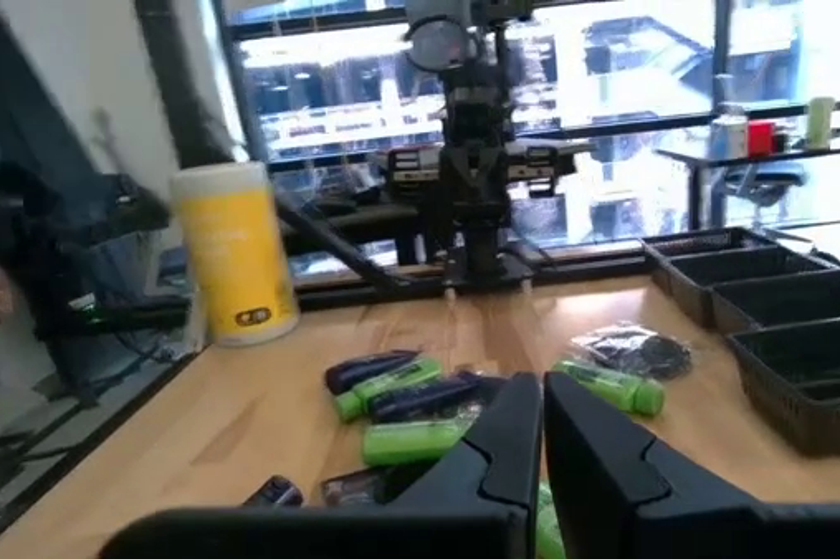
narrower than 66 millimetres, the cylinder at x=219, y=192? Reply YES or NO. NO.
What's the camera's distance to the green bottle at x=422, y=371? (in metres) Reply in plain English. The z-distance from the camera to the green bottle at x=422, y=371 is 0.497 metres.
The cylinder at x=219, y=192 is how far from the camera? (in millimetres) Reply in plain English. In camera coordinates, the cylinder at x=219, y=192 has a depth of 592 millimetres.
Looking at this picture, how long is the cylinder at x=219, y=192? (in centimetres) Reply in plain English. In real life, the cylinder at x=219, y=192 is about 20.8 centimetres long.
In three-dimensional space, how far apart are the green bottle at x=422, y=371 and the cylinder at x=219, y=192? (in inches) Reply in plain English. Straight-line distance, the green bottle at x=422, y=371 to the cylinder at x=219, y=192: 12.5 inches.
